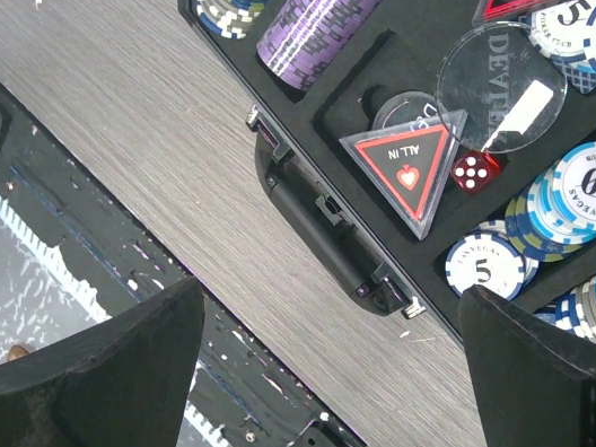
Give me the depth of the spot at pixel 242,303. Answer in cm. 40.2 cm.
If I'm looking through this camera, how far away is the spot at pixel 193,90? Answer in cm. The spot at pixel 193,90 sits about 38.3 cm away.
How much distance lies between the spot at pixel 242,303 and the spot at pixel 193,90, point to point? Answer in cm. Just about 17.1 cm.
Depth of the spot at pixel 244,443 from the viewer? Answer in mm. Close to 430 mm.
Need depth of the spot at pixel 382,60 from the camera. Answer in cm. 25.7 cm, roughly.
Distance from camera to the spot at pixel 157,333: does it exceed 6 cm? Yes
